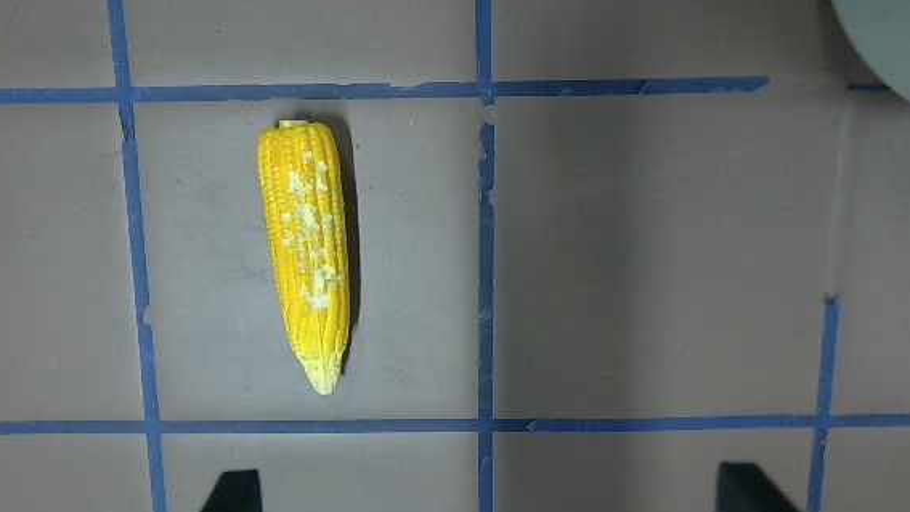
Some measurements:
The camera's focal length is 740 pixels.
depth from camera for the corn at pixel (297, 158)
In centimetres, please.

Approximately 45.2cm

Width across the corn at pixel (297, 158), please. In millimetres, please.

Approximately 46mm

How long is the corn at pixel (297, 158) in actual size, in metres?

Approximately 0.182m

